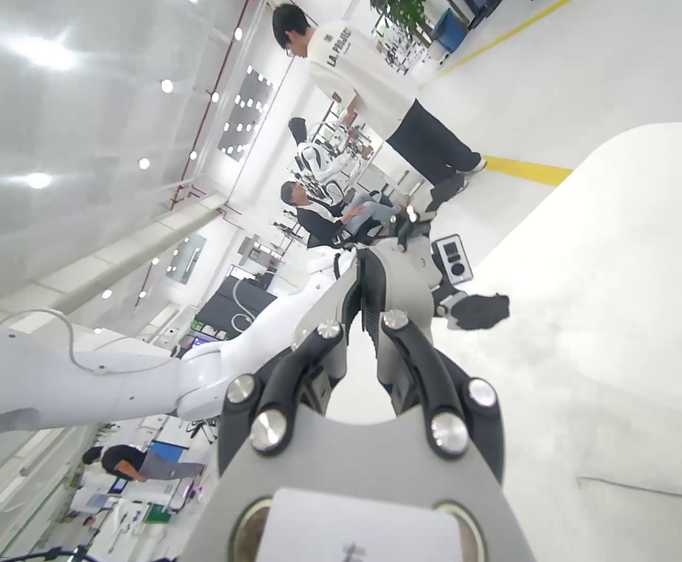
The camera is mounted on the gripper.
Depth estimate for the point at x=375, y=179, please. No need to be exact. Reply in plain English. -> Roughly 285cm.
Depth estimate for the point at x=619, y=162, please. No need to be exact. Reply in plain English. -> Roughly 35cm.
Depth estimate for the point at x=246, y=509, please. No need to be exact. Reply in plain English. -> Roughly 5cm.
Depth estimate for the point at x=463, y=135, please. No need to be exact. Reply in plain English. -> Roughly 232cm.
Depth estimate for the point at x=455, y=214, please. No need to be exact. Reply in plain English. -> Roughly 179cm.
